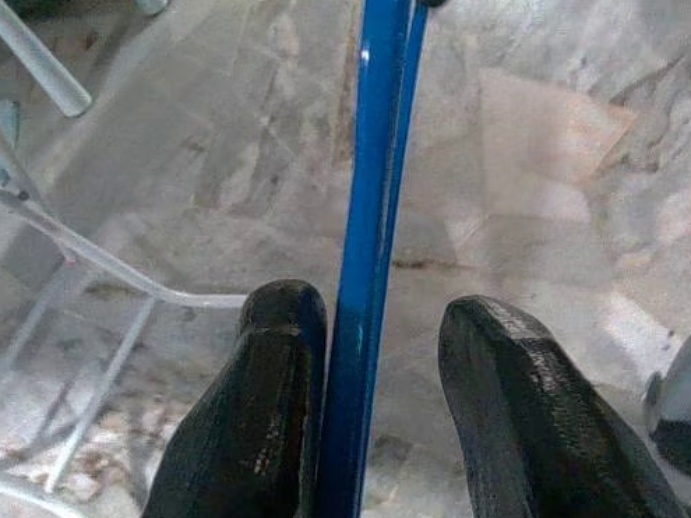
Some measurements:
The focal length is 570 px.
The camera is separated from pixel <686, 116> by 98.5 cm.
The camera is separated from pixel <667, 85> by 103.1 cm.
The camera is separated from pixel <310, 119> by 122.8 cm.
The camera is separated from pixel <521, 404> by 6.6 cm.
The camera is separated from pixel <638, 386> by 77.2 cm.
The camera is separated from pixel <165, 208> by 118.8 cm.
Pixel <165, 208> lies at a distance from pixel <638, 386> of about 92.7 cm.
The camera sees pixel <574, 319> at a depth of 84.3 cm.
